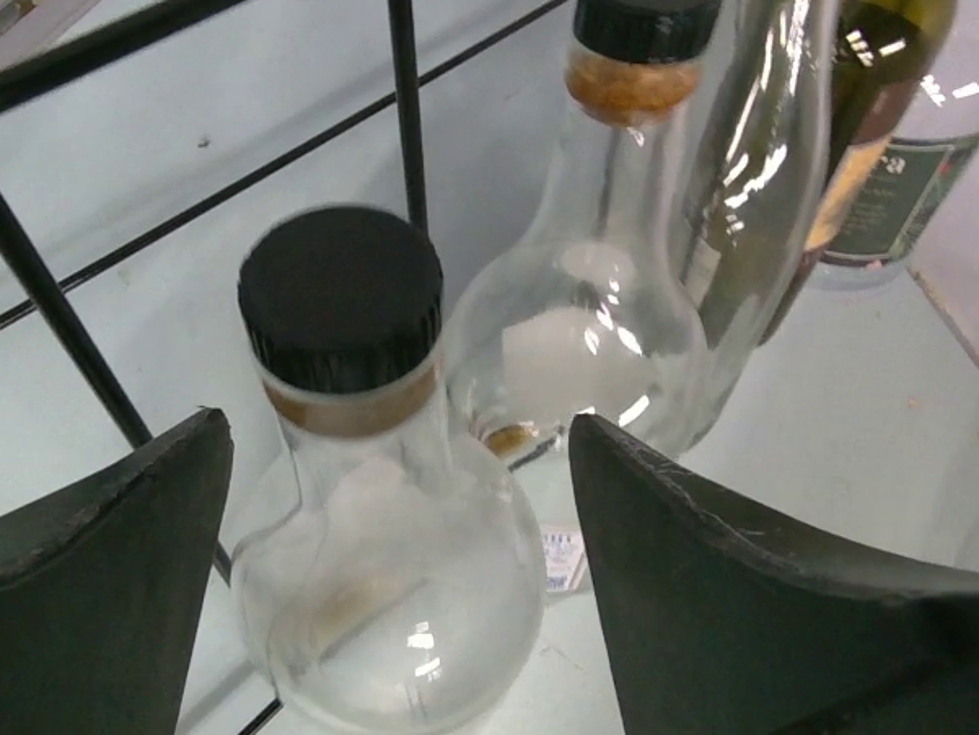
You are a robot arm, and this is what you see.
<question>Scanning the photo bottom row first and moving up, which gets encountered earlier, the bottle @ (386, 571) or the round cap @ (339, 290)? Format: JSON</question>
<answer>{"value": "the bottle"}</answer>
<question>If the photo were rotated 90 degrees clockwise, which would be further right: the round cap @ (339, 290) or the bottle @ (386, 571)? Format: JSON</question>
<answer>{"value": "the round cap"}</answer>
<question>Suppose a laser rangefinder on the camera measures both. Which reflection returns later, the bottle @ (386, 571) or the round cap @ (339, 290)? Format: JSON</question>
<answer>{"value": "the bottle"}</answer>
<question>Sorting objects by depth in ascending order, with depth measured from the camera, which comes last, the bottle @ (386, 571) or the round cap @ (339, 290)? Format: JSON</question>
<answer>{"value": "the bottle"}</answer>
